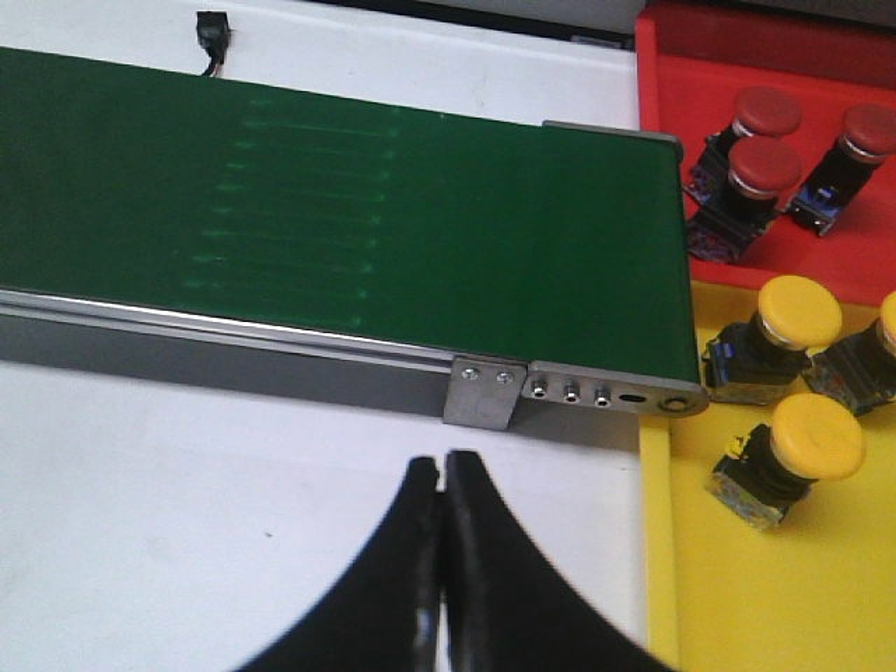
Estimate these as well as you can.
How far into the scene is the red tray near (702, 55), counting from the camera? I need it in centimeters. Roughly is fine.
About 53 cm
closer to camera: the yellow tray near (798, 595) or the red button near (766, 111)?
The yellow tray
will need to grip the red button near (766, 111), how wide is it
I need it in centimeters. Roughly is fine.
About 4 cm
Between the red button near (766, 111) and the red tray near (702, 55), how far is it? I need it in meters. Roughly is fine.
About 0.17 m
